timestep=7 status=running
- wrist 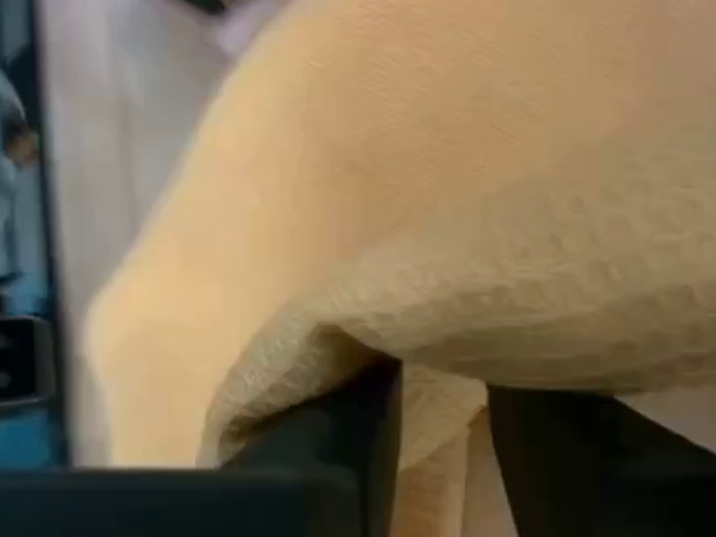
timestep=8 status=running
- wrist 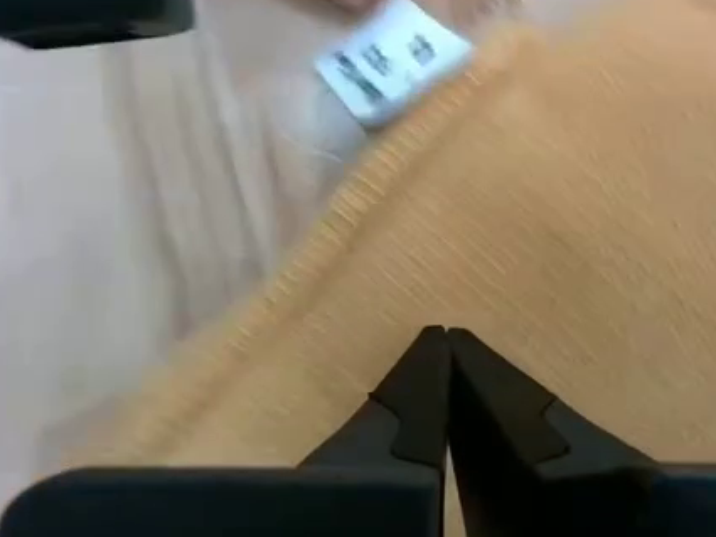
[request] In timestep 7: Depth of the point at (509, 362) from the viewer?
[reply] Approx. 2.9 inches.
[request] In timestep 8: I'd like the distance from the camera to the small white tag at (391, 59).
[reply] Approx. 6.3 inches.
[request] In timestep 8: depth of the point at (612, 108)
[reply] Approx. 5.3 inches.
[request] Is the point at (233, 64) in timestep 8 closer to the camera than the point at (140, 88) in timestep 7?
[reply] Yep.
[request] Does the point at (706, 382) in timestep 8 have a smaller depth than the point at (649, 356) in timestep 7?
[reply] Nope.
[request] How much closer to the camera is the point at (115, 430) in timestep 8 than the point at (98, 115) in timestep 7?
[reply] 5.6 inches.
